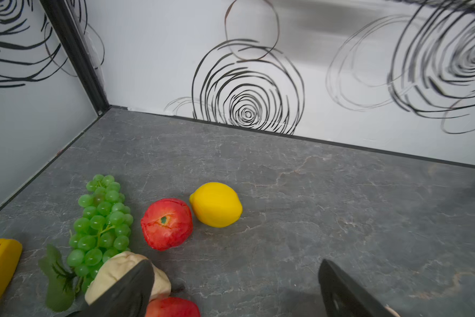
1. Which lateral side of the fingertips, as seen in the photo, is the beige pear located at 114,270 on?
left
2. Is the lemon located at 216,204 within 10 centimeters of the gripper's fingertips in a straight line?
nope
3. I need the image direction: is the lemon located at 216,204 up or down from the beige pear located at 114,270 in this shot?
up
